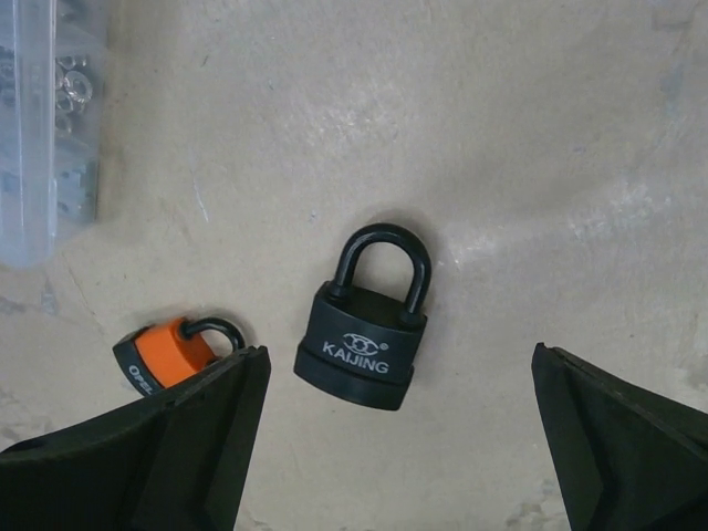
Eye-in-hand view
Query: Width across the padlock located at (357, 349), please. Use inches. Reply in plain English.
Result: The width of the padlock located at (357, 349) is 2.0 inches.
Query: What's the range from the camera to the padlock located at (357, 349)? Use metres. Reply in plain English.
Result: The distance between the lens and the padlock located at (357, 349) is 0.217 metres.
